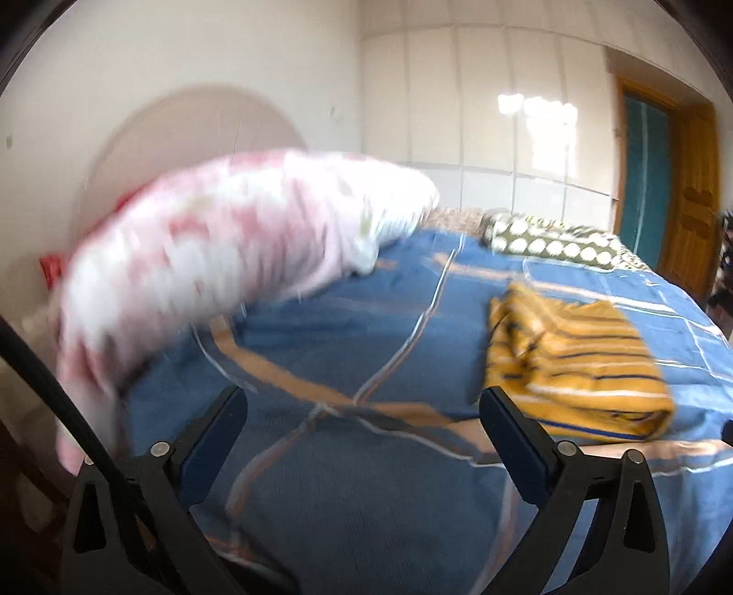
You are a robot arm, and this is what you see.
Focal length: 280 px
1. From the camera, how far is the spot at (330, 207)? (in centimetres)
43.7 centimetres
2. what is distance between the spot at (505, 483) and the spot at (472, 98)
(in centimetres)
248.0 centimetres
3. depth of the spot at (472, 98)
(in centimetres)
168.7 centimetres
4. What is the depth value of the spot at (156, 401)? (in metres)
0.214 metres
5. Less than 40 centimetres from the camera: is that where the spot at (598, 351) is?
Yep
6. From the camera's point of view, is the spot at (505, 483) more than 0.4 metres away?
Nope
